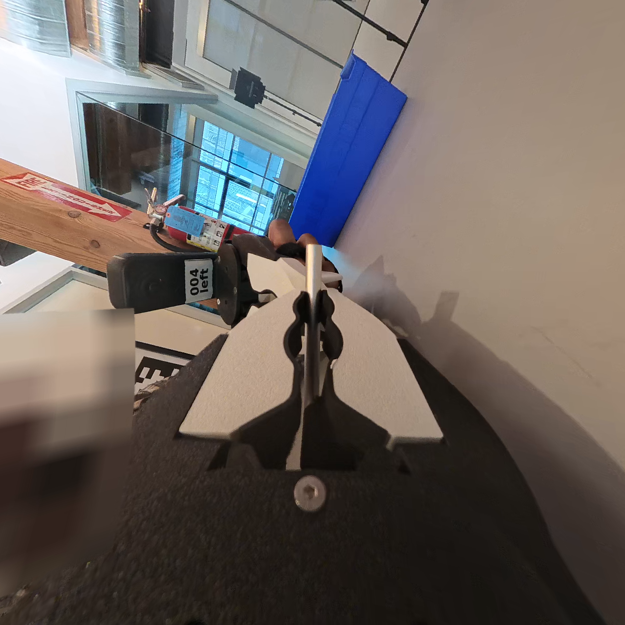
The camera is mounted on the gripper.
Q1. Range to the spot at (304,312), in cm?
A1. About 12.4 centimeters from the camera.

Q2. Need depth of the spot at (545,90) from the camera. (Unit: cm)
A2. I'd estimate 15.3 centimeters.

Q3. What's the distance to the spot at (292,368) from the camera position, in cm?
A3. That's 8.1 centimeters.

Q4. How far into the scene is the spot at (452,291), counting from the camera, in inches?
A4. 6.7 inches or so.

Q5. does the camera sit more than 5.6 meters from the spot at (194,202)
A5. no

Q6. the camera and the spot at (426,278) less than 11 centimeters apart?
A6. no

